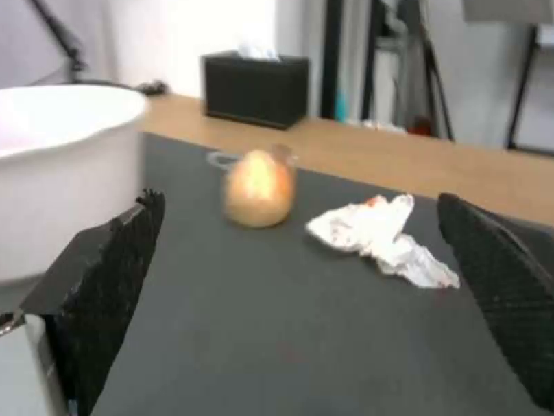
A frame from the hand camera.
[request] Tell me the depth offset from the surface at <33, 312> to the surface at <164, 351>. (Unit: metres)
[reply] 0.172
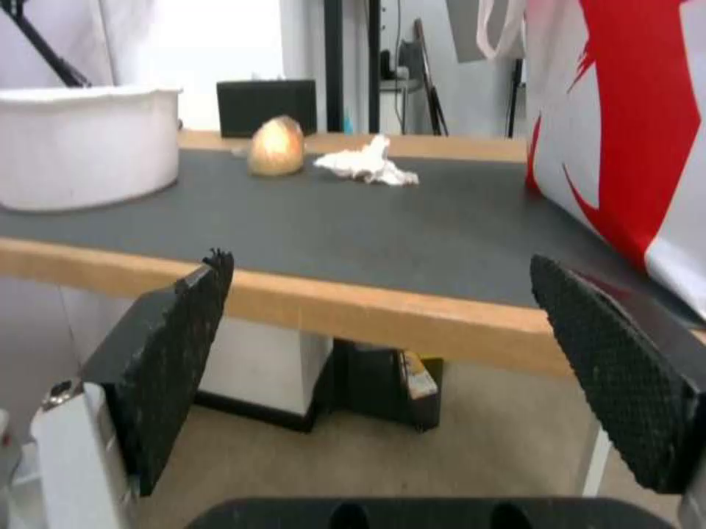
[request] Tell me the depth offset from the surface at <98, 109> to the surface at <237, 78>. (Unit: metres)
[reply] 0.580
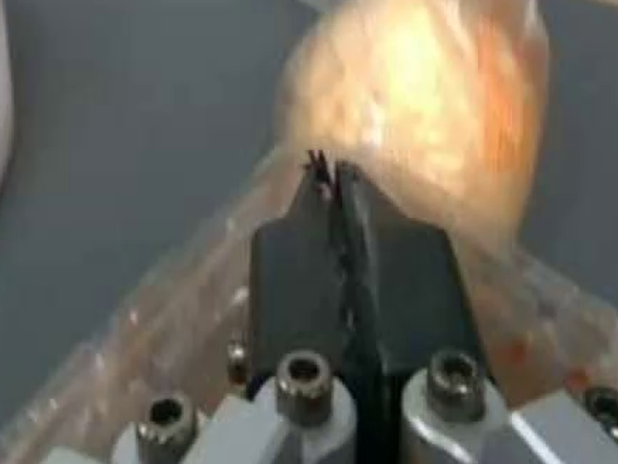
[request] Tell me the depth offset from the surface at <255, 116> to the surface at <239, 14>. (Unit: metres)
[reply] 0.045
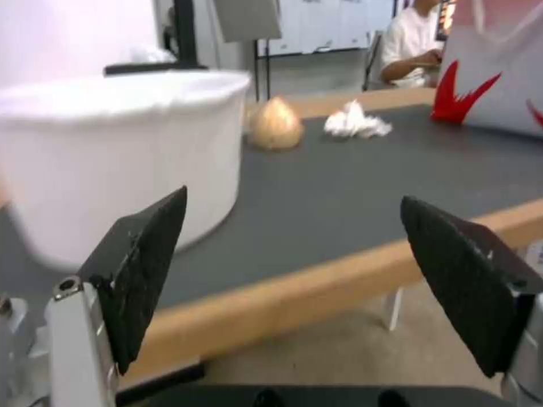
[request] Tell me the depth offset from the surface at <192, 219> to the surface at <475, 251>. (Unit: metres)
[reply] -0.137
